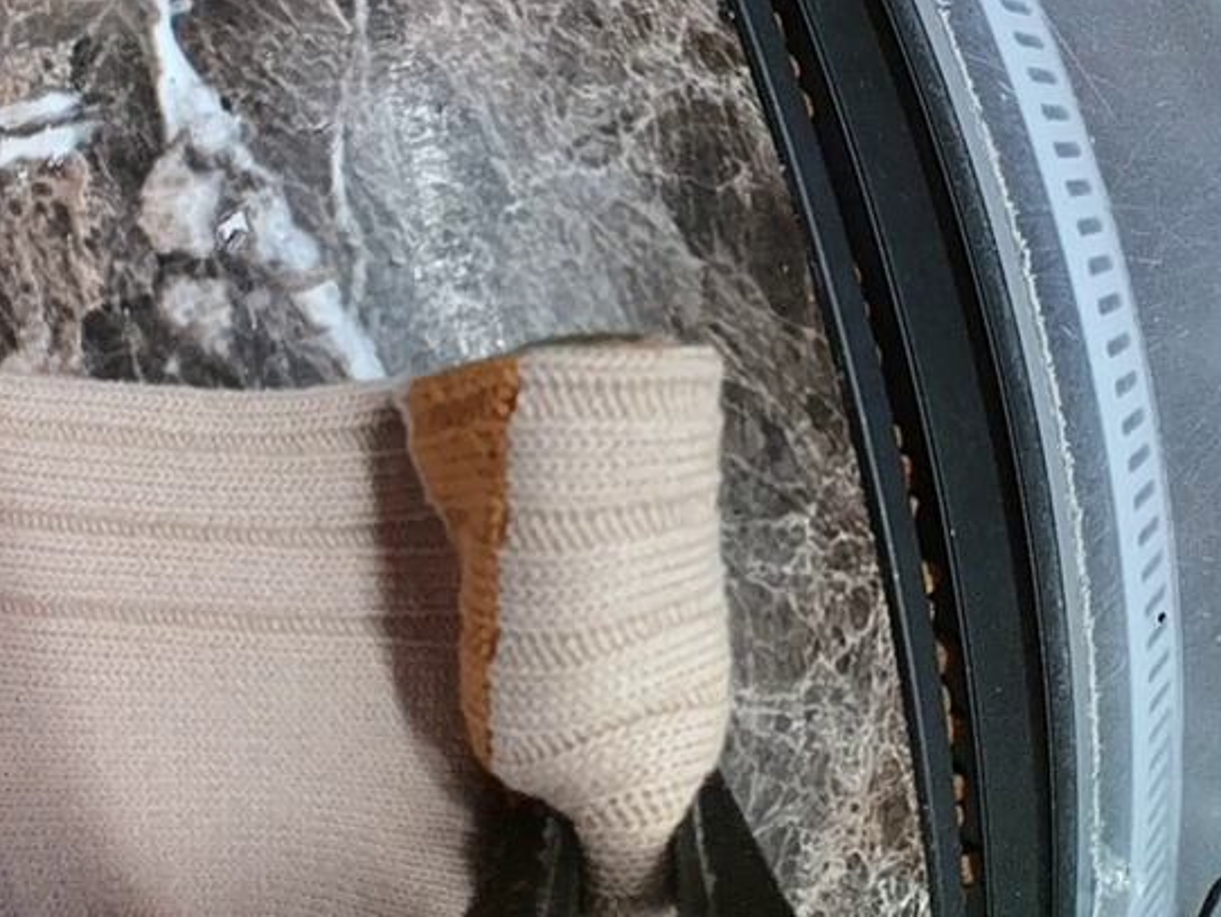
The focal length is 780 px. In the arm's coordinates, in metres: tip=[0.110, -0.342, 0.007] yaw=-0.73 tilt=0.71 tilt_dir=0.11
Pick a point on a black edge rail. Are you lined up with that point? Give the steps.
Black edge rail: pixel (868, 179)
Spot straight below the gripper: (592, 766)
Error right in the image: about 0.063 m
Error up in the image: about 0.096 m
Image right, in the arm's axes = (cos(yaw), sin(yaw)) = (cos(-0.73), sin(-0.73)) = (0.745, -0.667)
Image up, in the arm's axes = (-sin(yaw), cos(yaw)) = (0.667, 0.745)
Move = error right * image right + error up * image up = 0.063 * (0.745, -0.667) + 0.096 * (0.667, 0.745) = (0.111, 0.029) m
Goal = tip + move = (0.110, -0.342) + (0.111, 0.029) = (0.221, -0.313) m
Length of the move = sqrt(0.111^2 + 0.029^2) = 0.115 m
Lined up (within 0.02 m)? 0.115 >= 0.02, so no
